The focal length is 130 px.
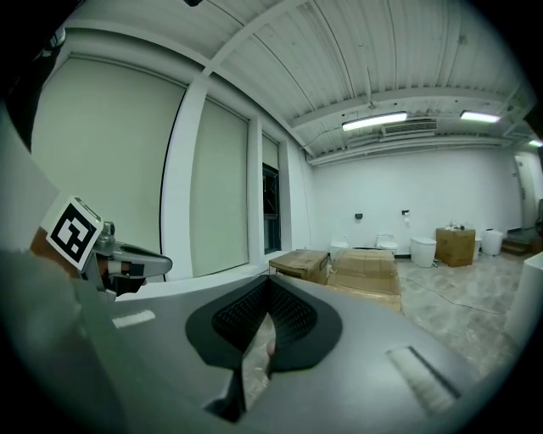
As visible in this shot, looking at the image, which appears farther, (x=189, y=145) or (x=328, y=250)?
(x=328, y=250)

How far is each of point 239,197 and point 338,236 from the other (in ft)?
8.107

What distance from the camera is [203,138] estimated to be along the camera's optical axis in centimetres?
116.1

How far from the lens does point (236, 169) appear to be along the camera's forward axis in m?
1.518

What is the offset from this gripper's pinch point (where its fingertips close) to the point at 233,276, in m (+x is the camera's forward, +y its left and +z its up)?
(0.931, 0.302, -0.501)

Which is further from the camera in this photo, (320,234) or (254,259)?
(320,234)

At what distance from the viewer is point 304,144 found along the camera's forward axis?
2.530 metres

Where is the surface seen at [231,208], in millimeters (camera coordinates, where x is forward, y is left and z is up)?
(1433, 433, 65)

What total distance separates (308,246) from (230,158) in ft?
7.399

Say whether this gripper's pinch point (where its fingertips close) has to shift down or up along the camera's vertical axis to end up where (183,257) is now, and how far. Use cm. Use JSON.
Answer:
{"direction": "down", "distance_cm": 28.6}

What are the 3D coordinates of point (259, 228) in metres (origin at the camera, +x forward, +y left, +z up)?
(1.514, 0.118, -0.175)

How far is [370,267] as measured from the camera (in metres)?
0.805

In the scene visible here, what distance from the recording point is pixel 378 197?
90.09 inches

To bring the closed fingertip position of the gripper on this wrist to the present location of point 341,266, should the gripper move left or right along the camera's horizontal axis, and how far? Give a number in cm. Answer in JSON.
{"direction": "right", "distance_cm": 60.8}

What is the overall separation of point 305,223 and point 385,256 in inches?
69.83

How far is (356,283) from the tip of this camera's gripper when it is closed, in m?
1.059

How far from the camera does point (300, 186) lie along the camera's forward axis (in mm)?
2522

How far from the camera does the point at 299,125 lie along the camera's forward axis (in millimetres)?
1945

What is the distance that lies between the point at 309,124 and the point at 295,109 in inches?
13.31

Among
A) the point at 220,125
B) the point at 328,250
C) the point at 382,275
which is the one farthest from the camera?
the point at 328,250

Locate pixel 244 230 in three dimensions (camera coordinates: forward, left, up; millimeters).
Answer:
(1574, 303, -205)

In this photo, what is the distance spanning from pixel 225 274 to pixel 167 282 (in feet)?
1.618

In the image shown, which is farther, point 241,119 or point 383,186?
point 383,186

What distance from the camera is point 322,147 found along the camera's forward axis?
9.385 feet

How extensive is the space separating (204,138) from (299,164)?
6.466 feet

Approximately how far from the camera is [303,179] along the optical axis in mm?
2673

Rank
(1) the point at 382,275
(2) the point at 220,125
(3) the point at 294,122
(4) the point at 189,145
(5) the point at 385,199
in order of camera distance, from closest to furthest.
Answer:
(1) the point at 382,275 < (4) the point at 189,145 < (2) the point at 220,125 < (3) the point at 294,122 < (5) the point at 385,199
